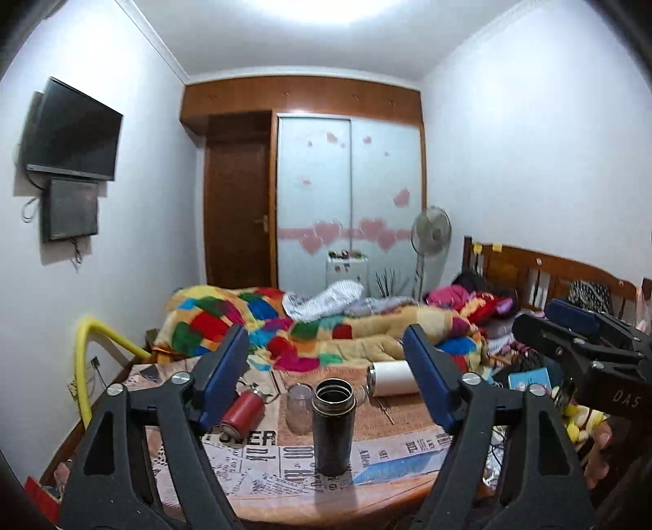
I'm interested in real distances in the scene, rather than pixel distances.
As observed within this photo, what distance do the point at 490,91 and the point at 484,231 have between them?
1.08 metres

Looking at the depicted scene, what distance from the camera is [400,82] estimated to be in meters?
2.14

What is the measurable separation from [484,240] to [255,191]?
2.45 metres

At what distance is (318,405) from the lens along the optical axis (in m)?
0.29

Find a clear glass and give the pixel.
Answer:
[300,408]

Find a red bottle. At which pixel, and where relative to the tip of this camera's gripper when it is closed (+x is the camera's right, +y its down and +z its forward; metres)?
(243, 408), offset (-0.172, 0.265, 0.304)

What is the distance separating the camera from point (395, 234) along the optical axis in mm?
2476

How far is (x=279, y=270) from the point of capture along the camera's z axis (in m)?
2.42

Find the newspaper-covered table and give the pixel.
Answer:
(391, 485)

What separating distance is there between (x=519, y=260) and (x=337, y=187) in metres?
1.73

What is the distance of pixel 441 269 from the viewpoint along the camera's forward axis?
2.22 metres

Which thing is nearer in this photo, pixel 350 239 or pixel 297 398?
pixel 297 398

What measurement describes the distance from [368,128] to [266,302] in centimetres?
199.8

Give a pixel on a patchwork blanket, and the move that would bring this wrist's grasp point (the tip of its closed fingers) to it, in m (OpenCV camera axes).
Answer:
(253,322), offset (-0.344, 0.246, 0.989)

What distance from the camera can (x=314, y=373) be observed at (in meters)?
0.74

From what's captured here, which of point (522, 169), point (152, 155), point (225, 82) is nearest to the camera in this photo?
point (522, 169)

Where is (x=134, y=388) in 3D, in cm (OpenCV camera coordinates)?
(-59.9, 39.3, 53.5)

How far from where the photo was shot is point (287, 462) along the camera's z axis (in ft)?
1.16

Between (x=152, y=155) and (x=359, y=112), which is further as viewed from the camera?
(x=359, y=112)

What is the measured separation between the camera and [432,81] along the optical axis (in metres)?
1.93

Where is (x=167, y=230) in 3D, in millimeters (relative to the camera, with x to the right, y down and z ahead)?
(-1513, -311, 2030)

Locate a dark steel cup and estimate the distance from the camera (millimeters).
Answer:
(332, 426), 290 millimeters

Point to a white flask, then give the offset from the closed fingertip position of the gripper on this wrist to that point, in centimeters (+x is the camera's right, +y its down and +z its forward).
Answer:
(391, 377), offset (14.8, 22.6, 38.4)
